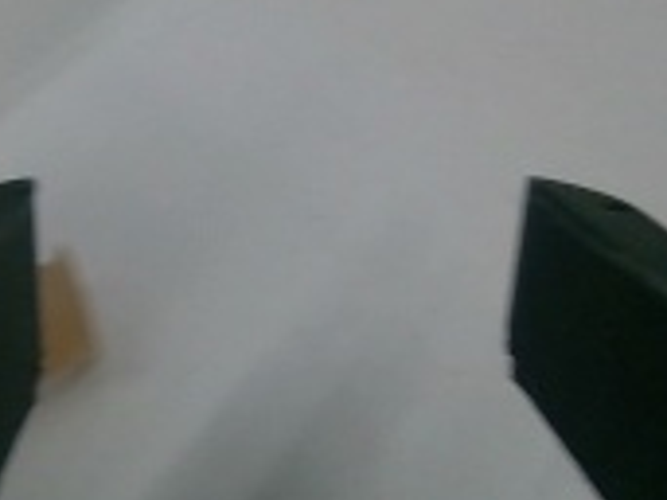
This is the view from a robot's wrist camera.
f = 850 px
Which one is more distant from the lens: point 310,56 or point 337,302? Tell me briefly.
I'd go with point 310,56.
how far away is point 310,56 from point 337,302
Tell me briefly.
Straight line: 6.4 centimeters.
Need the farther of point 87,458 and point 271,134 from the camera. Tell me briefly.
I'd go with point 271,134.
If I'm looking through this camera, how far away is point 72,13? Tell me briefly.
Roughly 18.8 centimeters from the viewpoint.
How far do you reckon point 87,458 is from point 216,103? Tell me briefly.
It comes to 8.1 centimeters.
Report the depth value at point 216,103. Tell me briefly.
About 18.1 centimeters from the camera.
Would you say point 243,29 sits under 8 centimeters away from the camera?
Nope.
